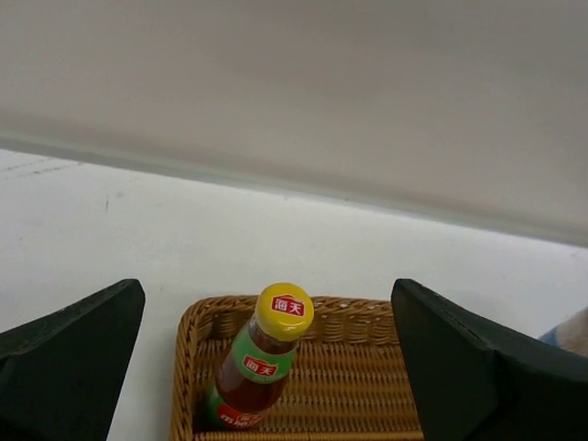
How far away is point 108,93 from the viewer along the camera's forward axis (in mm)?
510

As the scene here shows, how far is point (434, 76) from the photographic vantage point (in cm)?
49.8

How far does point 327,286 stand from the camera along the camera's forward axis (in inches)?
19.94

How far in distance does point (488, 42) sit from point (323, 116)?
0.641 ft

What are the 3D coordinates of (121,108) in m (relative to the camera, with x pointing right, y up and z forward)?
(-0.214, 0.139, 0.527)

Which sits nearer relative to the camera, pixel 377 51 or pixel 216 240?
pixel 377 51

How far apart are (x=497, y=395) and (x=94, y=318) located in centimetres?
9.6

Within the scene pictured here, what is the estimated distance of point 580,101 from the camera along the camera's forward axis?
1.720ft

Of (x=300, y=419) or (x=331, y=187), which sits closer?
(x=300, y=419)

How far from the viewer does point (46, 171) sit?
51.2 cm

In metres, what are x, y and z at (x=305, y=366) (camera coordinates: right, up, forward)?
(0.011, -0.146, 0.420)

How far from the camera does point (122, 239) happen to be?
0.474 meters

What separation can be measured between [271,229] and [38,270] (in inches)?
10.39

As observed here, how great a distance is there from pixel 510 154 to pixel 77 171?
56.4 cm

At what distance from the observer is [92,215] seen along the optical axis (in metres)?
0.486

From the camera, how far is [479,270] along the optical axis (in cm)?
59.4

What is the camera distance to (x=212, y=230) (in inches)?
20.36

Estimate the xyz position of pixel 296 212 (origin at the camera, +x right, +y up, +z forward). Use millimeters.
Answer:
(3, 11, 576)

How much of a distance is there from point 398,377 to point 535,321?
241 millimetres

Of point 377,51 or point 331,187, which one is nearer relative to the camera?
point 377,51

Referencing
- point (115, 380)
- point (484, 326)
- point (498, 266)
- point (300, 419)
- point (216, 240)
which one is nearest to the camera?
point (484, 326)

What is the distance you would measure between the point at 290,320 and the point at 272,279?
25.7 centimetres

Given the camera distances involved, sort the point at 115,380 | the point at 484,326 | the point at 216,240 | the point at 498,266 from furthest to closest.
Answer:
the point at 498,266, the point at 216,240, the point at 115,380, the point at 484,326
